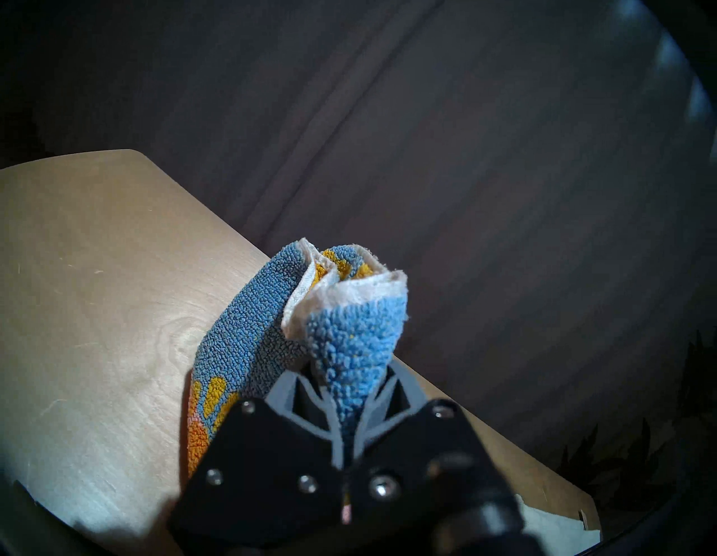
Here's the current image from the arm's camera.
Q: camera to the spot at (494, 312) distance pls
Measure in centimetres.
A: The spot at (494, 312) sits about 89.7 cm away.
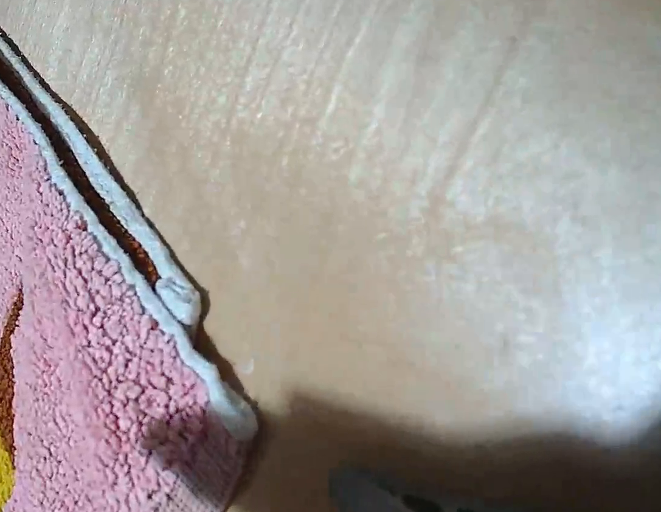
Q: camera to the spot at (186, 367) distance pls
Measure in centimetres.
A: The spot at (186, 367) sits about 13.2 cm away.
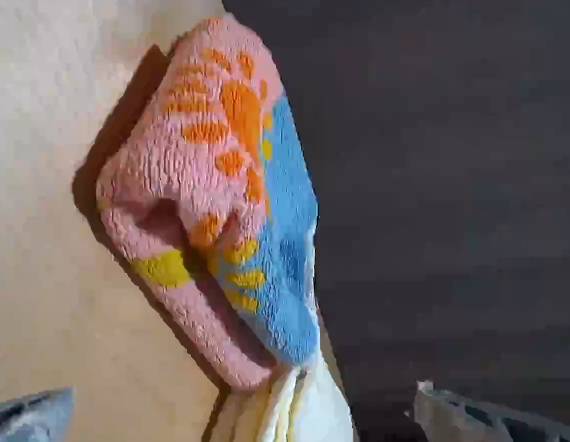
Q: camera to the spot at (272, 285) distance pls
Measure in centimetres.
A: The spot at (272, 285) sits about 25.0 cm away.
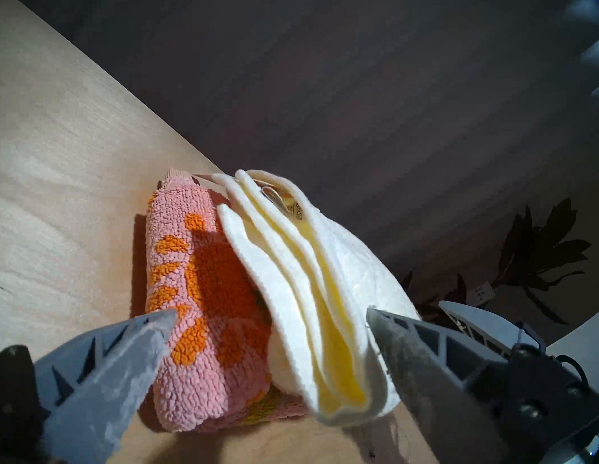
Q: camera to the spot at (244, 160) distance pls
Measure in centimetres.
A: The spot at (244, 160) sits about 89.3 cm away.
